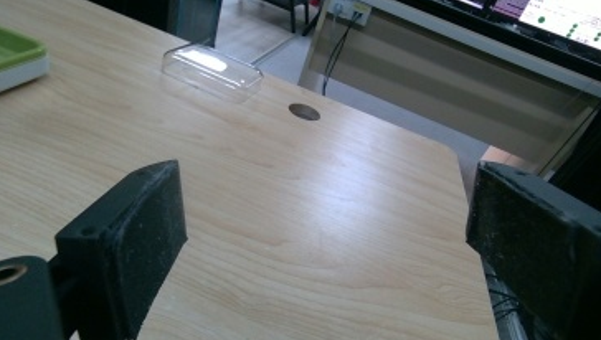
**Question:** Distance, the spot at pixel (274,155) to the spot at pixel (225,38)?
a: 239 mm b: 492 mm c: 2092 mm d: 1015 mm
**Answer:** c

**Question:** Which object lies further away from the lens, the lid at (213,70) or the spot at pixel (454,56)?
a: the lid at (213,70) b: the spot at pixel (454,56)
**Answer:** b

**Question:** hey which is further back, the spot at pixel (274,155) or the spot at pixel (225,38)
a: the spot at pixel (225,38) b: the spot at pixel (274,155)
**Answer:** a

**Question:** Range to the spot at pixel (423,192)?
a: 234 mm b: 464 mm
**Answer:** b

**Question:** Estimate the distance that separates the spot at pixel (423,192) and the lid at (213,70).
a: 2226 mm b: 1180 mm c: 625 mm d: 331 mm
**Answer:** d

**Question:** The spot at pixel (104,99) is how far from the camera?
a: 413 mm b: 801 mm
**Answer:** a

